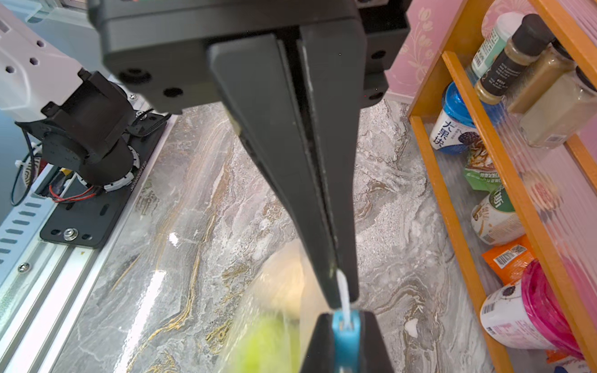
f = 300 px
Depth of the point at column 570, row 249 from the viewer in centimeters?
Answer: 28.4 cm
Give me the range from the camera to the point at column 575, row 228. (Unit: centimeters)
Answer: 29.4 cm
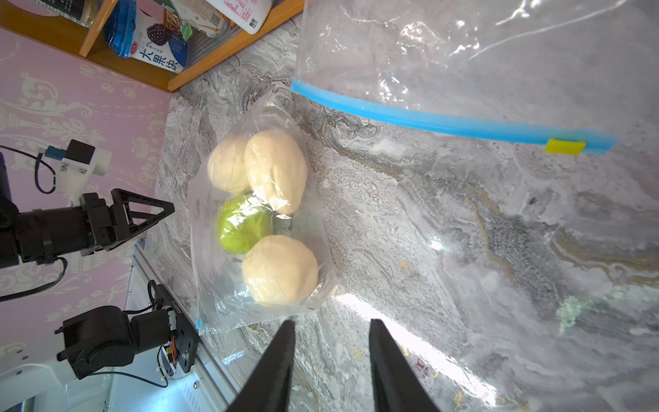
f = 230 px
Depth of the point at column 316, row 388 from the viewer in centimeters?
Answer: 26.3 cm
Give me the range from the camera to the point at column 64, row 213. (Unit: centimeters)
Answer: 29.1 cm
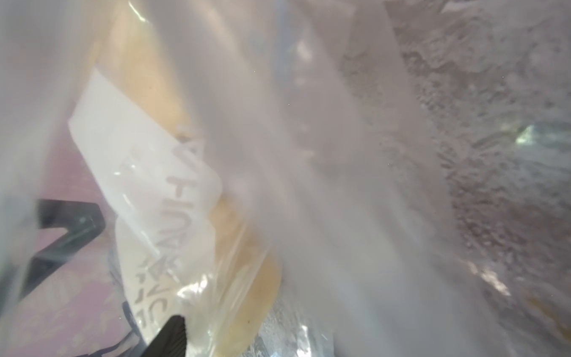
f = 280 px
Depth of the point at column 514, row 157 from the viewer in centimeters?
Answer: 8.6 cm
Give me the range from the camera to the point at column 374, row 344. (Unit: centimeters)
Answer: 13.4 cm
